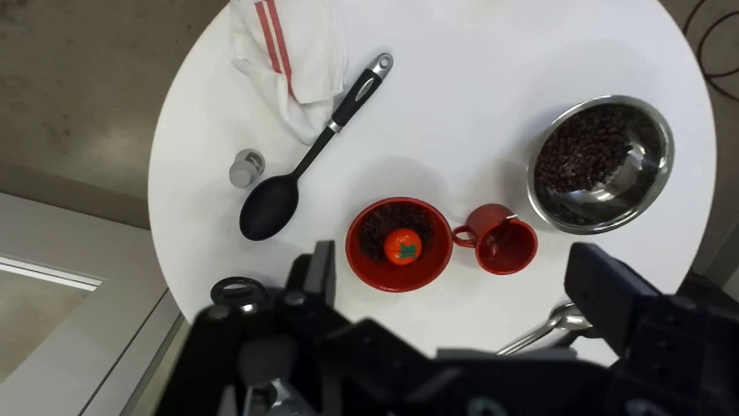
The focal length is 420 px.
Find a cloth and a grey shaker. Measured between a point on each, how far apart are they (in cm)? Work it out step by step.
Cloth: pixel (312, 63), depth ≈ 57.9 cm
Grey shaker: pixel (246, 167), depth ≈ 59.6 cm
Offset across the image ≈ 17.0 cm
Depth offset = 59.6 - 57.9 = 1.7 cm
Straight-line distance = sqrt(offset across the image^2 + depth offset^2) = sqrt(17.0^2 + 1.7^2) = 17.1 cm
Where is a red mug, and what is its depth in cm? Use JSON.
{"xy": [491, 220], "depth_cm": 65.0}
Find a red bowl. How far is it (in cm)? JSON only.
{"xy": [398, 279], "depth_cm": 67.8}
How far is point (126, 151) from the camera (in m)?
1.420
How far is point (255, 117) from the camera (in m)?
0.625
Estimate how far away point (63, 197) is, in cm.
148.9
